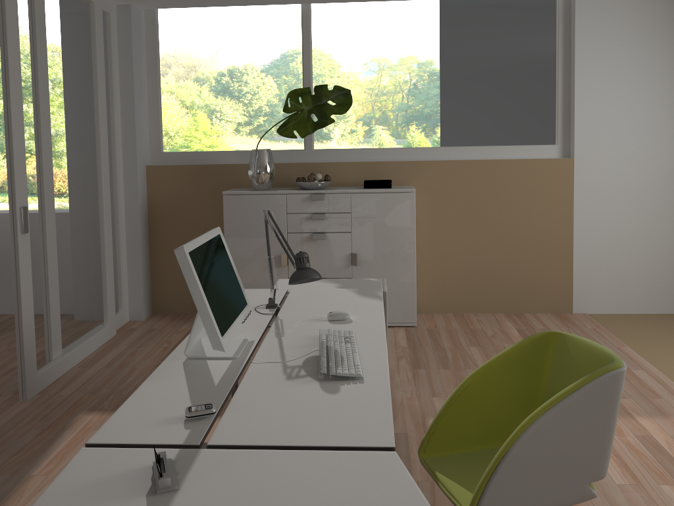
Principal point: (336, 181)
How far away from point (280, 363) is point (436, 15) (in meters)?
3.66

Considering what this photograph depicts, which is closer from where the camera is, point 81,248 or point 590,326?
point 81,248

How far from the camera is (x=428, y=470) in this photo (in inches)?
70.7

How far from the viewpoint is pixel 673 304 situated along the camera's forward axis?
482 centimetres

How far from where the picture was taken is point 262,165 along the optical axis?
4.61 meters

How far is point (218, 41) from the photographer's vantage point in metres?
5.00

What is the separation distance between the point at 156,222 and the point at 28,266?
166cm

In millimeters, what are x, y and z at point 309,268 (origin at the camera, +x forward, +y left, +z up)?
(2340, 110, -352)

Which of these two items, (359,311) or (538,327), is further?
(538,327)

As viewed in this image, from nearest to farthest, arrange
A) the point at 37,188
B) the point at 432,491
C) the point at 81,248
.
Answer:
1. the point at 432,491
2. the point at 37,188
3. the point at 81,248

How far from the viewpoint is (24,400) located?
3.36 m

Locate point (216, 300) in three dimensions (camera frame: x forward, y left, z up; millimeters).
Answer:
(2037, 425, -420)

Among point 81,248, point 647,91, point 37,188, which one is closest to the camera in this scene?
point 37,188

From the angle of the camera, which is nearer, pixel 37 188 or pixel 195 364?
pixel 195 364

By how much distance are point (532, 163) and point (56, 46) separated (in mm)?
3668

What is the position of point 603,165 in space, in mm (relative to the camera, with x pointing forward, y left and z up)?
(4776, -2195, 128)

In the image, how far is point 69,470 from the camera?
4.51 ft

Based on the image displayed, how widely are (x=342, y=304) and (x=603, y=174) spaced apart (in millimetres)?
3040

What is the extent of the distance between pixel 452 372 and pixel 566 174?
6.76ft

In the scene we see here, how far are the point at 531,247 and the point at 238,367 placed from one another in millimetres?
3474

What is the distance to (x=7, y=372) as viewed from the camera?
3.80 metres

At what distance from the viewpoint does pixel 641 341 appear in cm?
417

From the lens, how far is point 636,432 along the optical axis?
287cm
